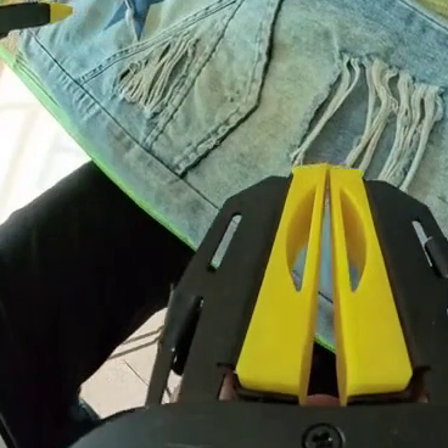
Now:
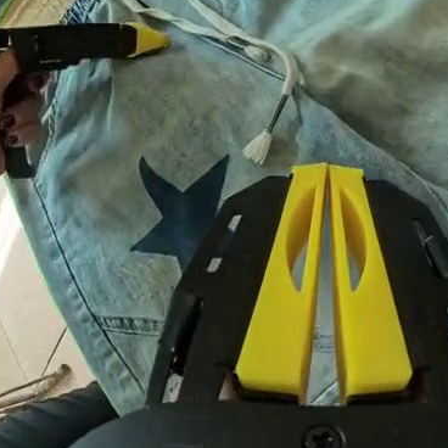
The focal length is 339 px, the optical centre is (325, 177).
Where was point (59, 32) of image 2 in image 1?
moved
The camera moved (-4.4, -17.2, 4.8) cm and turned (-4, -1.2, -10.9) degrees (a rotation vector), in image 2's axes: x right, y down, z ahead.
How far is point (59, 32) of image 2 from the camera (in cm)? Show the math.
Same point in image 1: it moved, so can't triangulate
Estimated depth ≈ 14.9 cm
